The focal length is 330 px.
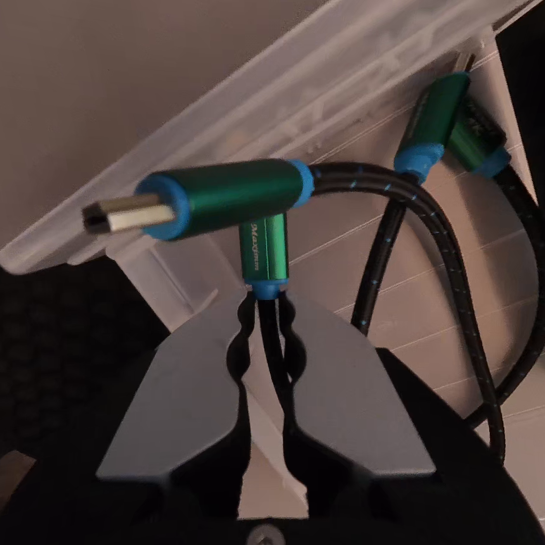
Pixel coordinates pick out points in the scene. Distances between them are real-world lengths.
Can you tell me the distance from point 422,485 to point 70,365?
0.19m

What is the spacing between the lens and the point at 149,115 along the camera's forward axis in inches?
6.04

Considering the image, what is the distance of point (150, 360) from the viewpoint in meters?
0.09

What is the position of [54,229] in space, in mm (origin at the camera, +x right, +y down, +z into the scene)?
(-42, -7, 65)

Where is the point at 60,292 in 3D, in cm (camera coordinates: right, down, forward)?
(-10.7, 1.2, 16.5)

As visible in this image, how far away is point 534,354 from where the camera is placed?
16.0 cm

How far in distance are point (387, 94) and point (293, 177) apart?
0.08 m

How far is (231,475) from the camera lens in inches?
2.71

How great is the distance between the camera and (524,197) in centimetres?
13.8

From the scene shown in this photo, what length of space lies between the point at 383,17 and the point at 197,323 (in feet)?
0.28

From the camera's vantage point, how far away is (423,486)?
0.188ft

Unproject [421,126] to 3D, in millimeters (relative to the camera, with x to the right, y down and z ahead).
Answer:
(46, -44, 112)

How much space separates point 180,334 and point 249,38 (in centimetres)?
11.7

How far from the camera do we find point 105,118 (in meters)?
0.16

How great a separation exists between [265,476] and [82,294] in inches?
6.72

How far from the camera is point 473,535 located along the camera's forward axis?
0.05 meters

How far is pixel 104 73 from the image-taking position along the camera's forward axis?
0.15 metres
